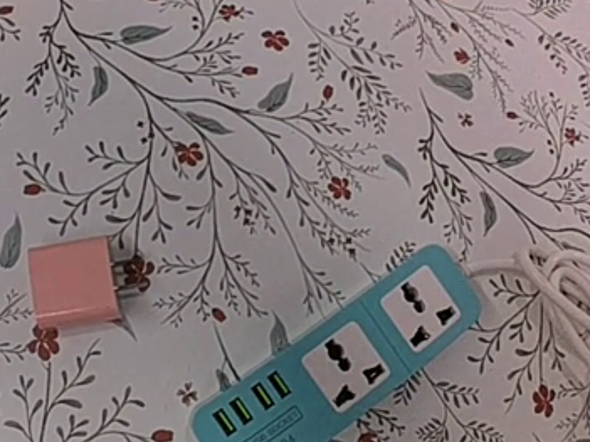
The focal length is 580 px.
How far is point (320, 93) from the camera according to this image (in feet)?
1.14

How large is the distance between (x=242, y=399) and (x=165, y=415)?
49 millimetres

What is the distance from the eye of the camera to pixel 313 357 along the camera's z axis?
0.889 feet

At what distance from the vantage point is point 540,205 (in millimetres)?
354

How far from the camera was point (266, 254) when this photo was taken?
31.2cm

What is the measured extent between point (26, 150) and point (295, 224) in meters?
0.16

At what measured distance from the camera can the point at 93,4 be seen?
0.34 meters

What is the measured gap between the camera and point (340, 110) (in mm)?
346

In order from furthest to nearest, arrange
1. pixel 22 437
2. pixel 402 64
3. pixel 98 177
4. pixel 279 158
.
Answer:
pixel 402 64 → pixel 279 158 → pixel 98 177 → pixel 22 437

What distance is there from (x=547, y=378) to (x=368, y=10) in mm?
264

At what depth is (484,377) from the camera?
31.5 cm

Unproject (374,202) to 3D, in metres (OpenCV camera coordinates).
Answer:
(0.046, -0.011, 0.333)

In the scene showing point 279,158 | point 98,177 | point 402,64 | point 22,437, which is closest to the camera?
point 22,437

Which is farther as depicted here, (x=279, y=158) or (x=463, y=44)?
(x=463, y=44)

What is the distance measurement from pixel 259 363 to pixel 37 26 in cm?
25.0

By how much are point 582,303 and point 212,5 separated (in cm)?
30.4

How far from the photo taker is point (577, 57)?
39.9 centimetres

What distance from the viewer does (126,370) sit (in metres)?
0.28

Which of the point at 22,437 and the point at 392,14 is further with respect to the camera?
the point at 392,14

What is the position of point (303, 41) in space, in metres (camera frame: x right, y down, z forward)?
(0.007, -0.115, 0.356)

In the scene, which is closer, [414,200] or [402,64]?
[414,200]

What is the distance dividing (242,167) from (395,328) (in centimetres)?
12.4

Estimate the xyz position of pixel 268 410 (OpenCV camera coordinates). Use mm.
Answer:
(-11, 89, 260)
